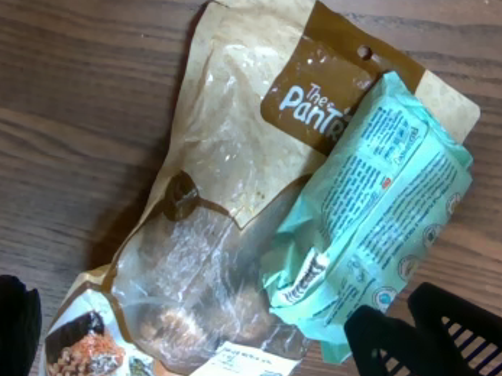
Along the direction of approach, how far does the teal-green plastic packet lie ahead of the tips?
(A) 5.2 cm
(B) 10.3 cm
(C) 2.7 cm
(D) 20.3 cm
(B)
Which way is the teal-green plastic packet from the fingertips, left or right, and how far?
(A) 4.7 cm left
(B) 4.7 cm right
(B)
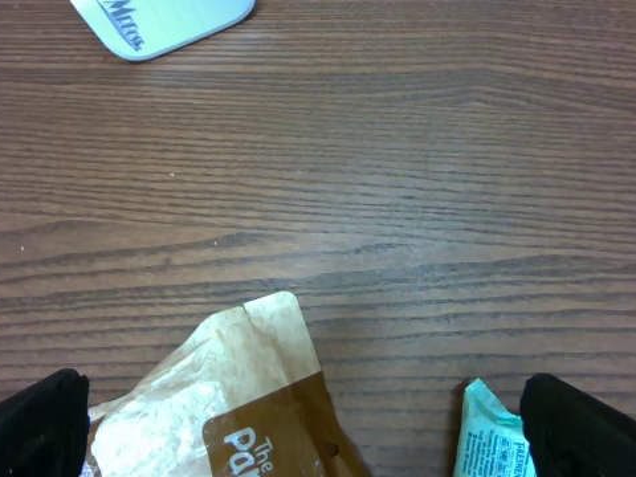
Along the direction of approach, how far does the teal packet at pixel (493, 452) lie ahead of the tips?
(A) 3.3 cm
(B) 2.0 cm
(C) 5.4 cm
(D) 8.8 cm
(C)
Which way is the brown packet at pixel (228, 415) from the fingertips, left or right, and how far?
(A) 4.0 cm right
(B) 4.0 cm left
(B)
